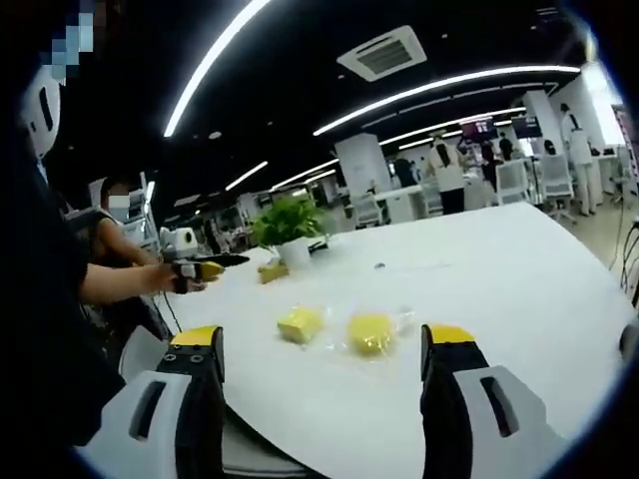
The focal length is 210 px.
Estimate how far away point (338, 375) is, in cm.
28.7
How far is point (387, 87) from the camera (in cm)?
303.3
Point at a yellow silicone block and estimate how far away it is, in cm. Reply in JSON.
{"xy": [369, 329], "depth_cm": 33.1}
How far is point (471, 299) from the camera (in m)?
0.331
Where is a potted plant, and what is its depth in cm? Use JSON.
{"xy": [285, 227], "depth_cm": 89.4}
